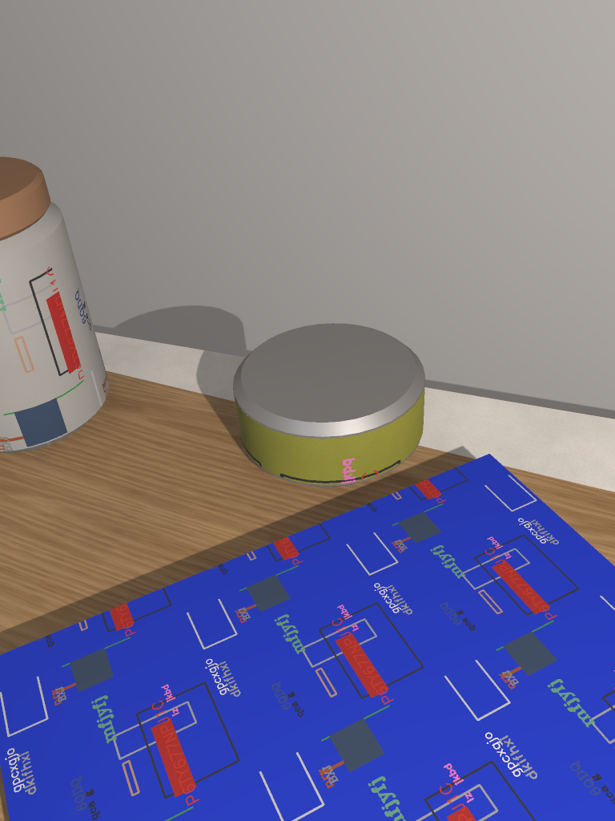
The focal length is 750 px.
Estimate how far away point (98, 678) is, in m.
0.24
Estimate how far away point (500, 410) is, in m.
0.35
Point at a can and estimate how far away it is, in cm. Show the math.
Location: (330, 404)
Endpoints: (235, 404), (424, 404)
Size in the image = 424 − 235 = 189 px
Physical size ≈ 8.0 cm
Distance from the camera = focal length × physical size / size in the image = 750 × 8.0 / 189 = 31.7 cm
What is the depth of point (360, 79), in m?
0.56
